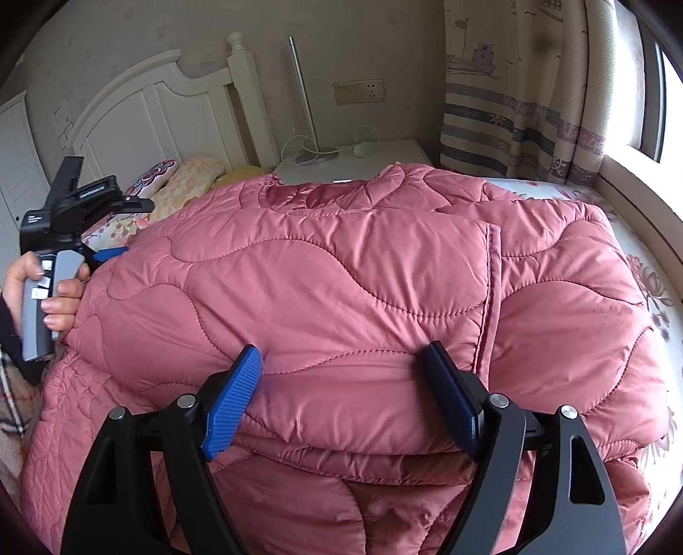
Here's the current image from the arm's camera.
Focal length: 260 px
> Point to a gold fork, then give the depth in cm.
I can't answer that: there isn't a gold fork in the photo.
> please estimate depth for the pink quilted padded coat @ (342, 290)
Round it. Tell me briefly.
The pink quilted padded coat @ (342, 290) has a depth from the camera of 12cm.
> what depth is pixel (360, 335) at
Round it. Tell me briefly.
Pixel (360, 335) lies at roughly 11cm from the camera.
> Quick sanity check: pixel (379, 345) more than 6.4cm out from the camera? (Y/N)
Y
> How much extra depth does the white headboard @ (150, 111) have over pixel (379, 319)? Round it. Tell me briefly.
The distance from the camera to the white headboard @ (150, 111) exceeds that to pixel (379, 319) by 61cm.
